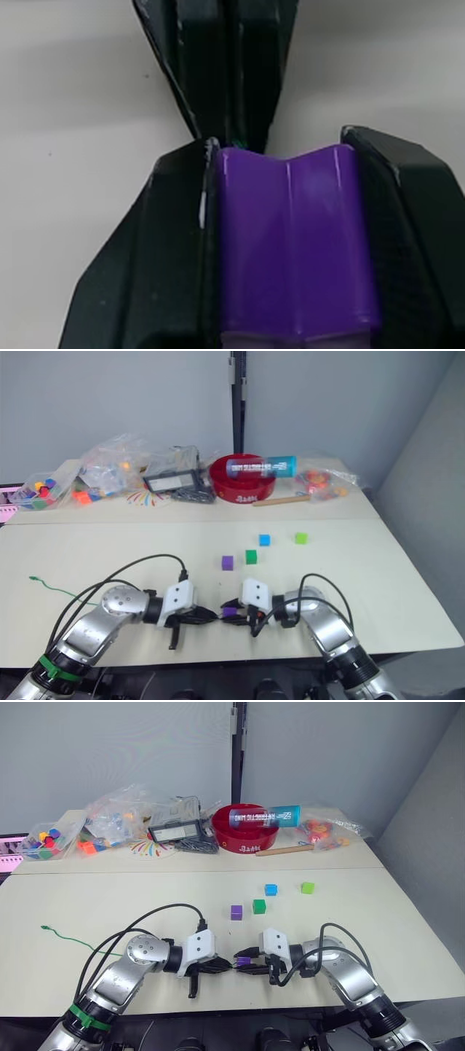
Q: If I'm looking through this camera, how far away is the purple block at x=292, y=250 (inches)? Roughly is fine. Leave out the unit.
A: 3
Q: How much is the distance from the purple block at x=292, y=250 to the point at x=235, y=143 (inches)? Roughly is fine. Leave out the unit.
A: 1
Q: In this picture, how far from the camera is the point at x=12, y=12 (inches)? Roughly is fine. Leave out the unit.
A: 6
Q: Estimate depth: the point at x=159, y=136. (Unit: inches) Roughly is fine. Leave out the unit.
A: 5
Q: How far is the point at x=235, y=143 from me, looking through this camera (inches)? Roughly is fine. Leave out the unit.
A: 4
Q: the point at x=119, y=333 vs the point at x=379, y=116, which is further away
A: point at x=379, y=116
Q: What's the z-distance of the point at x=420, y=151 from the camera (inches)? Roughly is fine. Leave out the unit.
A: 3
Q: How far are the point at x=159, y=136 and the point at x=12, y=12 from each other (inches)? Roughly is fine. Leave out the unit.
A: 2
